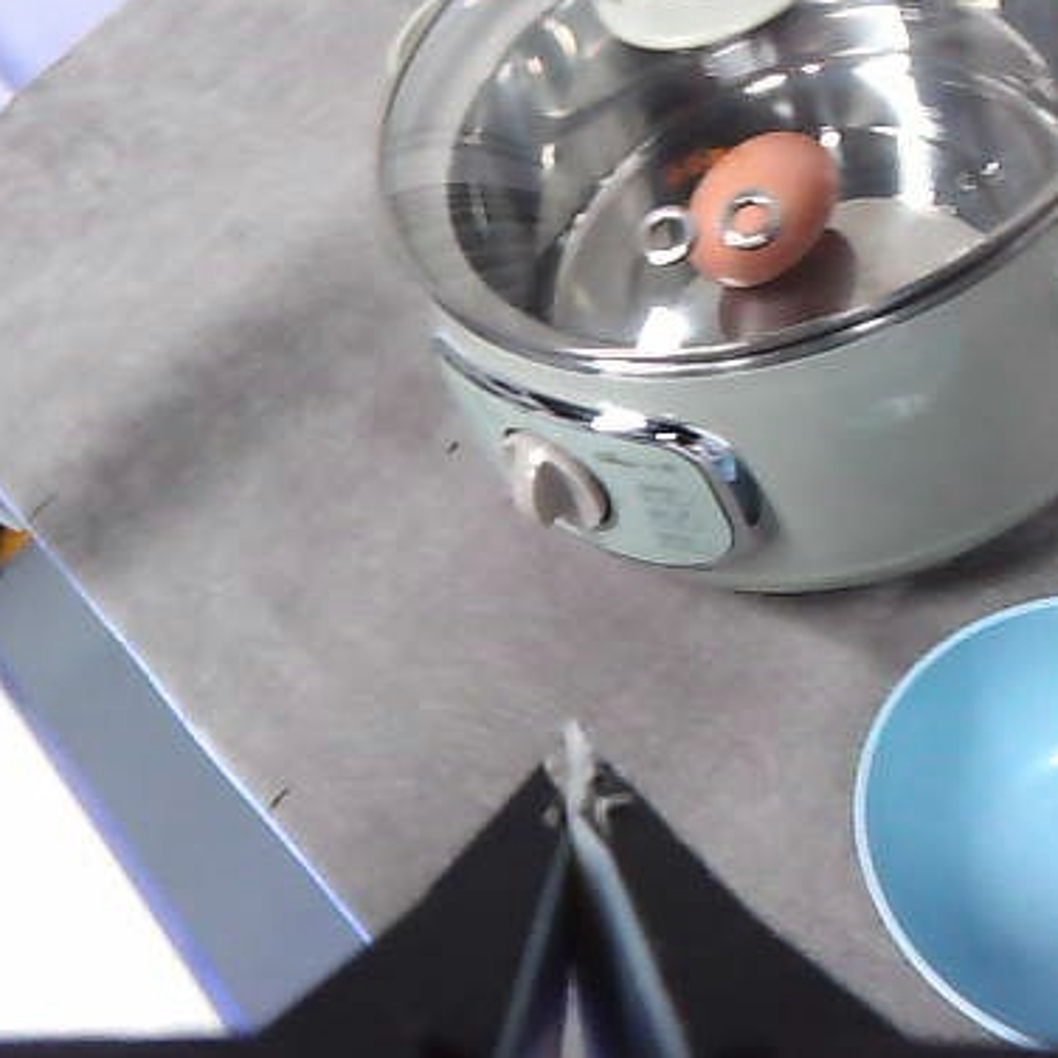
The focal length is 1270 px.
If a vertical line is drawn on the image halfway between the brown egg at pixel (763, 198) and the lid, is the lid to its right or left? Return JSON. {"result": "right"}
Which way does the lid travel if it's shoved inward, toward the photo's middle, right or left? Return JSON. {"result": "left"}
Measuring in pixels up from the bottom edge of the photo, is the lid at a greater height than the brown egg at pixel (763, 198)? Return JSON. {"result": "yes"}
